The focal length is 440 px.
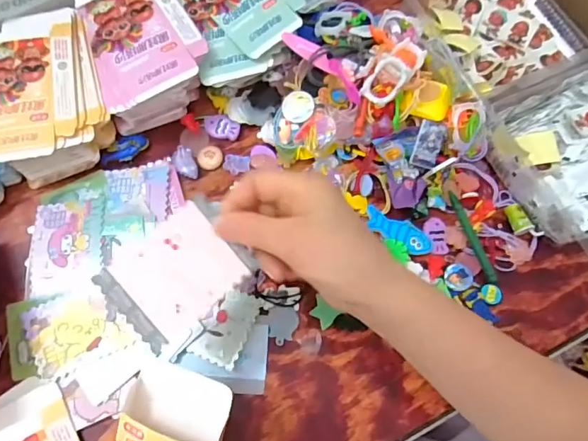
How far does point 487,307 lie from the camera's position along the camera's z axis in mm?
387

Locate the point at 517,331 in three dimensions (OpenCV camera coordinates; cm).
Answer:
(19.2, 9.6, 39.0)

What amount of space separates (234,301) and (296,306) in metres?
0.053

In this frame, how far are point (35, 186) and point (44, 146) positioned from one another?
0.161 feet

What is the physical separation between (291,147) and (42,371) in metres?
0.285

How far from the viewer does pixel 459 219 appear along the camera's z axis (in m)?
0.408

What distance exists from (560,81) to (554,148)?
0.084m

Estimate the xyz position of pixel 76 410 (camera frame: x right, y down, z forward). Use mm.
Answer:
(-171, 149, 340)

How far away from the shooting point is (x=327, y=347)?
375 mm

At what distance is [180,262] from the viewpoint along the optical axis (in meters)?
0.282

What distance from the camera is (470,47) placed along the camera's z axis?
1.495ft

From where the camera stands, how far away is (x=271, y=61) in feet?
1.369

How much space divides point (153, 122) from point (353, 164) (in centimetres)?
19.6

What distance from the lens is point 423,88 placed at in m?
0.420

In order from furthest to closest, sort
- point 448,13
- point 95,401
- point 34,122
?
1. point 448,13
2. point 34,122
3. point 95,401

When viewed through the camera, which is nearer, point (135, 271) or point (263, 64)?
point (135, 271)

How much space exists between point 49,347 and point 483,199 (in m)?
0.404

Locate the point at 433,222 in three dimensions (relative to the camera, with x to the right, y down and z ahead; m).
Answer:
(0.129, 0.002, 0.416)

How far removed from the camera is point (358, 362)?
373 millimetres

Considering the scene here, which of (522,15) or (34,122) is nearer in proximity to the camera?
(34,122)

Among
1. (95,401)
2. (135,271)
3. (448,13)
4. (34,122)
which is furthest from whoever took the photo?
(448,13)

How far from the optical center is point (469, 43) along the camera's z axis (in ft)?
1.510

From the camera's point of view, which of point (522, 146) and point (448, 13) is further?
point (448, 13)
